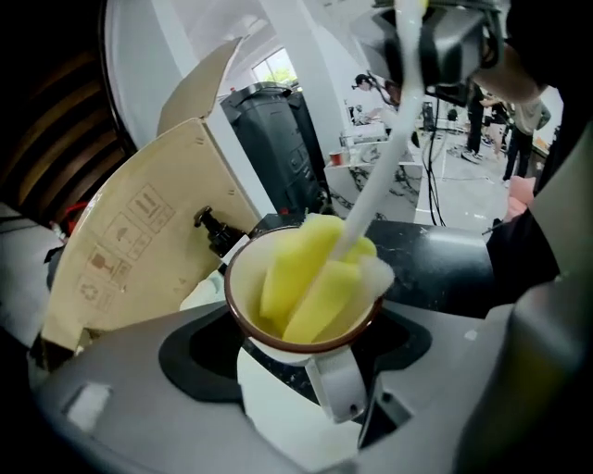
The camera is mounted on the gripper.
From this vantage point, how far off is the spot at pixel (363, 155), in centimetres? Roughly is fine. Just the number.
84
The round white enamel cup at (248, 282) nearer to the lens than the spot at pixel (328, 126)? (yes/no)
yes
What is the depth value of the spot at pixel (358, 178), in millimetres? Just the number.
601
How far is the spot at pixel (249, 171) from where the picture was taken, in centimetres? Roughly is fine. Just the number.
56
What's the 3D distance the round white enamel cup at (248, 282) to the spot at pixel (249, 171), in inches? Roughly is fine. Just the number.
23
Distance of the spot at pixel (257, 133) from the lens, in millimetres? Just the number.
616
